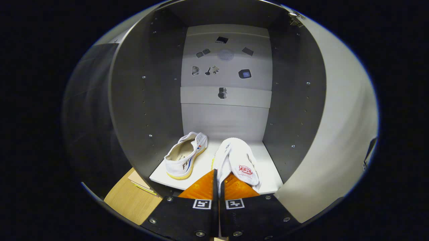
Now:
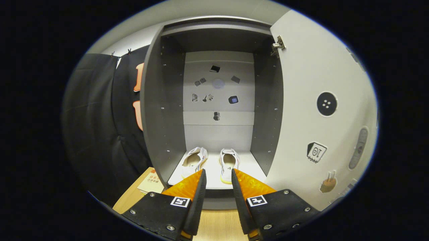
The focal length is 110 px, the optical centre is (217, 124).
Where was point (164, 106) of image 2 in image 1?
[147, 75]
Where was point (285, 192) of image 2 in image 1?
on the gripper
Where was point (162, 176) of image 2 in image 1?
[139, 169]
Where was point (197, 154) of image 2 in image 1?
[190, 141]
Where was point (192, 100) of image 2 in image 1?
[193, 74]
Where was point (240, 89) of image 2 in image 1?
[254, 62]
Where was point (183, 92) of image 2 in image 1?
[182, 65]
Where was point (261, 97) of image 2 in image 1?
[281, 71]
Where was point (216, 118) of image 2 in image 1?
[221, 96]
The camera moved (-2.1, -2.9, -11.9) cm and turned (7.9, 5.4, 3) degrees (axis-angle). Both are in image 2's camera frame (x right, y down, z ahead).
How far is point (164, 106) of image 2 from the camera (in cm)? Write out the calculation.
In image 1: (147, 75)
Lens distortion: too large to triangulate
Depth ≈ 31.7 cm
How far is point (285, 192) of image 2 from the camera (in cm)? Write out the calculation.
In image 1: it moves with the camera, so can't triangulate
Depth ≈ 6.5 cm
